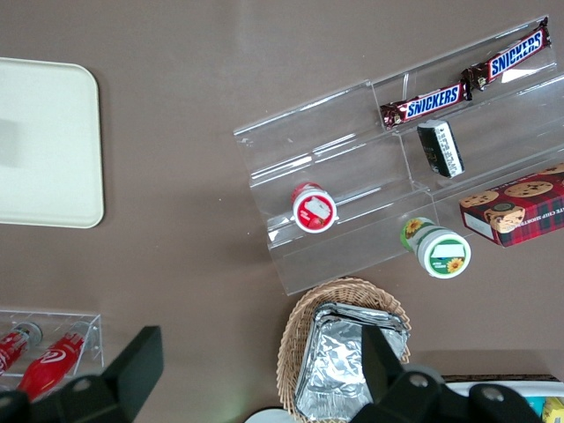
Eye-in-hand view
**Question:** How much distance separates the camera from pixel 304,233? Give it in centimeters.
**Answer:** It's roughly 54.9cm from the lens.

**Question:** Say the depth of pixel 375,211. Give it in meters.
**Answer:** I'd estimate 0.585m.

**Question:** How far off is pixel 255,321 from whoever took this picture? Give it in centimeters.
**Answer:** It's 64.9cm away.

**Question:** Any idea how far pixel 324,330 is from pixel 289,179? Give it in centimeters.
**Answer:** Looks like 25.3cm.

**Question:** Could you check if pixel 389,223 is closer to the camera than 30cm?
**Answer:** no

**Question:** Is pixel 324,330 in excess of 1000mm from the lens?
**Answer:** no

